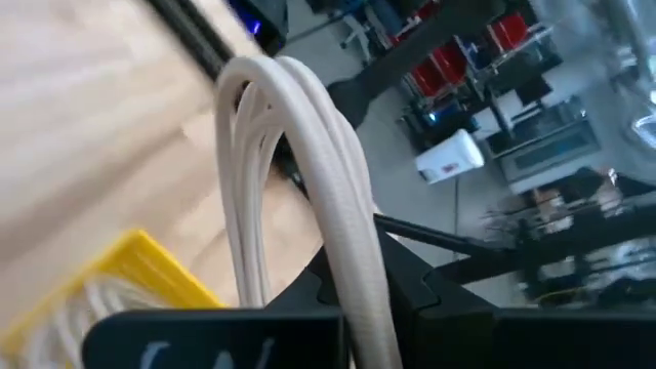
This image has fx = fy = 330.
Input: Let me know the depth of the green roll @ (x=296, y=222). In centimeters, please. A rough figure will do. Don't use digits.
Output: No green roll in this image.
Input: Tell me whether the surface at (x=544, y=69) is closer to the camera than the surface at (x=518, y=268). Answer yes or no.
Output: No.
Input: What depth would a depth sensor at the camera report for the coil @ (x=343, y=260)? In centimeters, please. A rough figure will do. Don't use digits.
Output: Six centimetres.
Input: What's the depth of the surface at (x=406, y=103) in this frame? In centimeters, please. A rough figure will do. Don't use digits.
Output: Four hundred thirty-seven centimetres.
